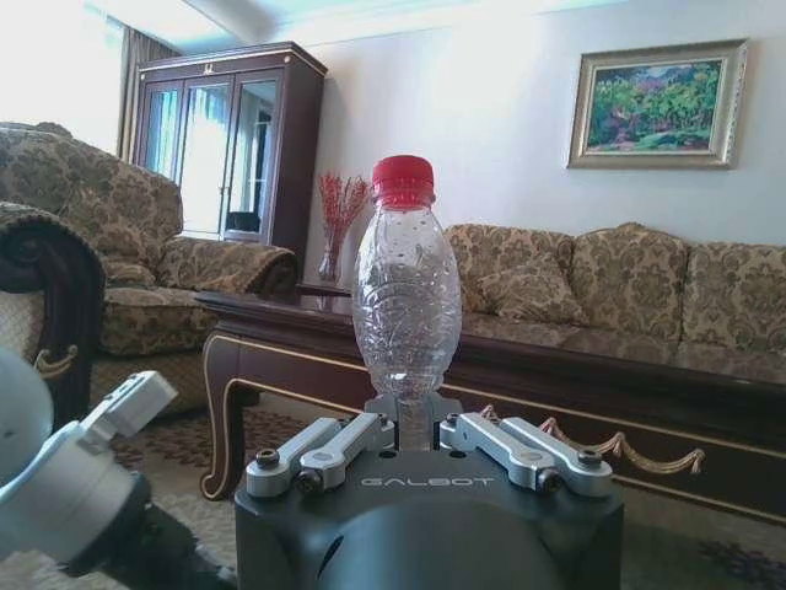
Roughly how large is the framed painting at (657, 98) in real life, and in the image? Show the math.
Real size ≈ 65.0 cm
Edges: (657, 48), (657, 167)
Size in the image = 167 − 48 = 119 px
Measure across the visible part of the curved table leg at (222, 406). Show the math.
Real size ≈ 39.6 cm
Edges: (221, 498), (224, 340)
Size in the image = √((224 − 221)² + (498 − 340)²) = 158 px
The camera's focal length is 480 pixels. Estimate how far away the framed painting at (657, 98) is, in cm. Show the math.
Depth = focal length × real size / size in the image = 480 × 65.0 / 119 = 262.2 cm
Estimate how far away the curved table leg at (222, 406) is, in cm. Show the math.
Depth = focal length × real size / size in the image = 480 × 39.6 / 158 = 120.3 cm
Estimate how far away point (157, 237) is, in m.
2.146
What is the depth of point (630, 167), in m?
2.667
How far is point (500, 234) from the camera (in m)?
2.693
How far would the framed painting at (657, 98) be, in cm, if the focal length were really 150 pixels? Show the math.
Depth = focal length × real size / size in the image = 150 × 65.0 / 119 = 81.9 cm
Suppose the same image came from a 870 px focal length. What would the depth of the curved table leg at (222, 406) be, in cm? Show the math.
Depth = focal length × real size / size in the image = 870 × 39.6 / 158 = 218.1 cm
